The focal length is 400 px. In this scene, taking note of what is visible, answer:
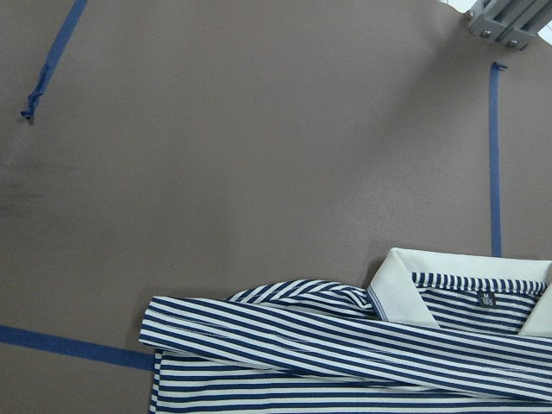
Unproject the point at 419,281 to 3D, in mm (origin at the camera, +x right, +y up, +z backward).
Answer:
(112, -56, -313)

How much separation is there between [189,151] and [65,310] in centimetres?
14.4

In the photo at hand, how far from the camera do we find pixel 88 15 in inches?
13.47

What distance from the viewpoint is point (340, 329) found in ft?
0.945

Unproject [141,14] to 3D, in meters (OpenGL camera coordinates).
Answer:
(-0.119, 0.172, -0.353)

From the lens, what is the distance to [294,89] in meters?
0.360

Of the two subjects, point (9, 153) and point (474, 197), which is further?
point (474, 197)

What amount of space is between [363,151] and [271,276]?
13.9 centimetres

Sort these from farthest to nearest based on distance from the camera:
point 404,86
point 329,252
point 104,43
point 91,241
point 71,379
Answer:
point 404,86 → point 104,43 → point 329,252 → point 91,241 → point 71,379

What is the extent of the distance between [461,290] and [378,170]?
0.118m

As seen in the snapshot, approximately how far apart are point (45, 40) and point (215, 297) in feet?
0.825

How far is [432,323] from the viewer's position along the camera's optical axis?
0.305m

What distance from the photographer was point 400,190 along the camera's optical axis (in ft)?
1.134

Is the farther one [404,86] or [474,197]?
[404,86]

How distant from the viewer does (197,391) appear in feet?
0.861

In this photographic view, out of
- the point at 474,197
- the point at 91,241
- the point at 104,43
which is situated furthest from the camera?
the point at 474,197

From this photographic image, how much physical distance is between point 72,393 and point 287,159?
0.225 m

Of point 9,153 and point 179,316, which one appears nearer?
point 179,316

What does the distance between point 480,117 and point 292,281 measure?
0.835ft

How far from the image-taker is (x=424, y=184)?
13.89 inches

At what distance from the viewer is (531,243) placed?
355 mm

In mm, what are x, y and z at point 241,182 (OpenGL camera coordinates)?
(-27, 21, -319)

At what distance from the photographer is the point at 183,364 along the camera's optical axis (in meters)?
0.266
